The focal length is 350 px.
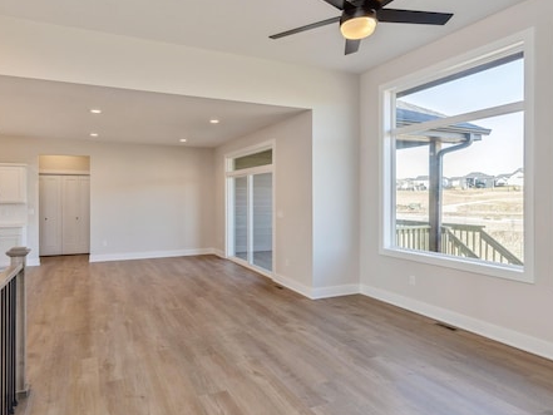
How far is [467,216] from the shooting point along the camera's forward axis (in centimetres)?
417

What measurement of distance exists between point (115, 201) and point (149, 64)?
465 cm

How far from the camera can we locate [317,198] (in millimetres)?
5043

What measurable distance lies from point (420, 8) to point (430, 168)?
1.87m

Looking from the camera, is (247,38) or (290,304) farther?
(290,304)

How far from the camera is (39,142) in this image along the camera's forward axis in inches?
272

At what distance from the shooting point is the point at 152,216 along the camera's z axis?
8.08 metres

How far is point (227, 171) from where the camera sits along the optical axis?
25.9 ft

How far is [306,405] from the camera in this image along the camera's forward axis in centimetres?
253

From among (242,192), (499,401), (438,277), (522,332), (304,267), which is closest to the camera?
(499,401)

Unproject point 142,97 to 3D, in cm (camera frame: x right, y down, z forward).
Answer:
(-164, -134, 411)

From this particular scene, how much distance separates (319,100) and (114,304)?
3944mm

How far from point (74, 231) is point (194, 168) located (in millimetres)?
3433

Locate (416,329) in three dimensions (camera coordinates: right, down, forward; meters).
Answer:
(1.48, 1.29, 4.00)

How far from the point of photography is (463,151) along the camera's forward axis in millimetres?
4170

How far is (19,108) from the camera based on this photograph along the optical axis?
4535mm

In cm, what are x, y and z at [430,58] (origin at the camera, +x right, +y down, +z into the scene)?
(180, -177, 429)

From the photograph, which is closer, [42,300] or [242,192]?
[42,300]

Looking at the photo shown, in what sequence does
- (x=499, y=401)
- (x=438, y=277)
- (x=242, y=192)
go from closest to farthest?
(x=499, y=401) < (x=438, y=277) < (x=242, y=192)

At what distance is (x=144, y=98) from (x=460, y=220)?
13.0ft

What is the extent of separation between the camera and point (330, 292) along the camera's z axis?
5185 mm

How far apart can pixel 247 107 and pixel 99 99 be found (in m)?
1.90
